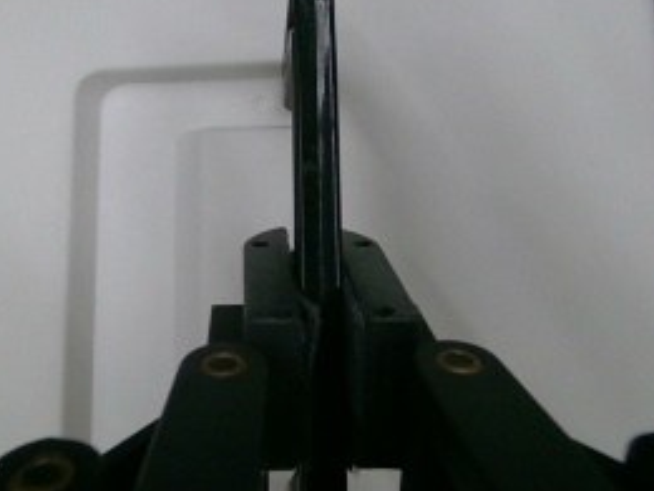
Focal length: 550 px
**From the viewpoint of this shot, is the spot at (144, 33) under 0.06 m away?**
No.

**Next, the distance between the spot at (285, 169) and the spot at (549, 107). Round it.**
0.07 m.

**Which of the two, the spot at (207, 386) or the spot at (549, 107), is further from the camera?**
The spot at (549, 107).

